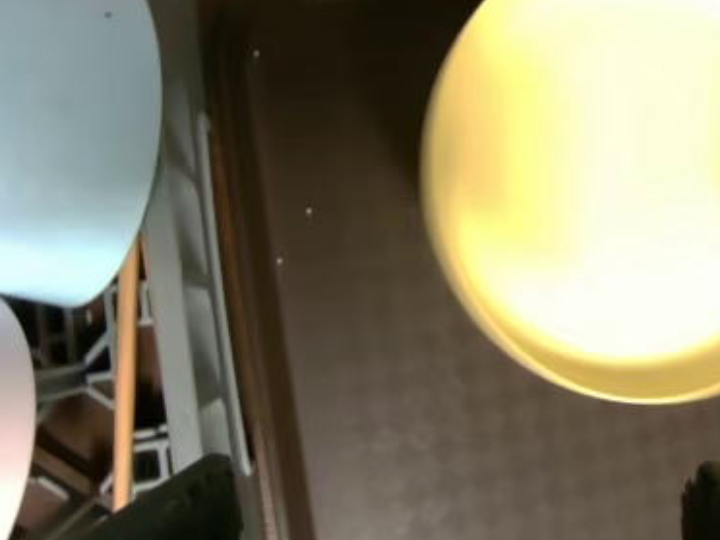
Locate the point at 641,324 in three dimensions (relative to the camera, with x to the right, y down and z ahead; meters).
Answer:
(0.115, 0.022, 0.242)

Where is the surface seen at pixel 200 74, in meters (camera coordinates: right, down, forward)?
(-0.068, -0.085, 0.289)

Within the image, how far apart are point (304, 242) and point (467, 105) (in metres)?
0.106

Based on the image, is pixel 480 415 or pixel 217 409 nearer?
pixel 217 409

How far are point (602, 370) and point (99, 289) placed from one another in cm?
18.1

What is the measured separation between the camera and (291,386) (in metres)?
0.296

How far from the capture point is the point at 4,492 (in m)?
0.193

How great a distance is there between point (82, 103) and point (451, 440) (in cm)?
20.9

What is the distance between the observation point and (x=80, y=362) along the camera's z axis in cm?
27.7

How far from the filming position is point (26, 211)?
18.6cm

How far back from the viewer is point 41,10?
184 millimetres

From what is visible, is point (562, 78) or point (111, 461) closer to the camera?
point (562, 78)

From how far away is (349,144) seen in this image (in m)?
0.308

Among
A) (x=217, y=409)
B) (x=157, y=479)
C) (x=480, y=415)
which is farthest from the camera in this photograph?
(x=480, y=415)

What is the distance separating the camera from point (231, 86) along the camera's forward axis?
303mm

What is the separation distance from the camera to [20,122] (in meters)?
0.178

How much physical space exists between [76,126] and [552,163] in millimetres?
164

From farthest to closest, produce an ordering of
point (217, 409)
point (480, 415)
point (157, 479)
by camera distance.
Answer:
point (480, 415) > point (157, 479) > point (217, 409)

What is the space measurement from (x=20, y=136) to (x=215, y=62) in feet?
0.453

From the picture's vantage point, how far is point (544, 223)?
243 millimetres

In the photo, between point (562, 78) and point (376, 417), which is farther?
point (376, 417)

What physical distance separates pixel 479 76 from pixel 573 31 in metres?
0.042

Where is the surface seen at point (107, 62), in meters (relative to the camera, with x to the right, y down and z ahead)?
(-0.069, -0.058, 0.188)
